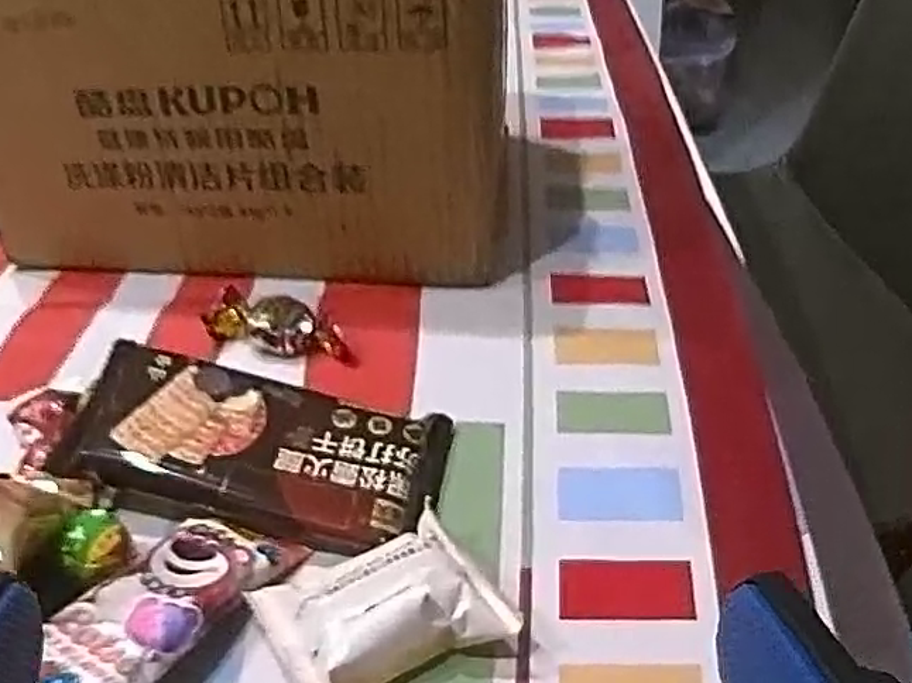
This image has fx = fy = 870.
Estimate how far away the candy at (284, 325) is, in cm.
35.6
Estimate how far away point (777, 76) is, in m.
2.30
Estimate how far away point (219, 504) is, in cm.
26.1
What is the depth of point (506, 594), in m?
0.25
